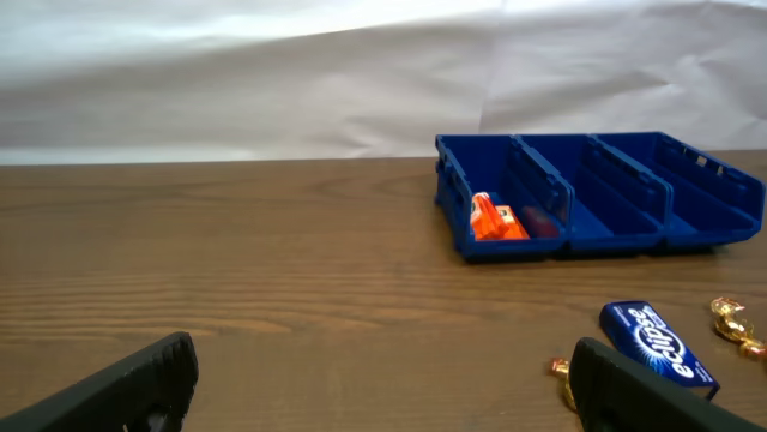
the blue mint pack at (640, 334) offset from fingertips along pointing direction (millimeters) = 158
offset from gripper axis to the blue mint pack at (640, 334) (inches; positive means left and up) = (-7.3, -5.1)
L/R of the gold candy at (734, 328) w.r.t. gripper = right
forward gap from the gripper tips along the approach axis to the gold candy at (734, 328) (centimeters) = 18.3
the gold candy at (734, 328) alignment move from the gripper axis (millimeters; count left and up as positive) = (-276, -143)
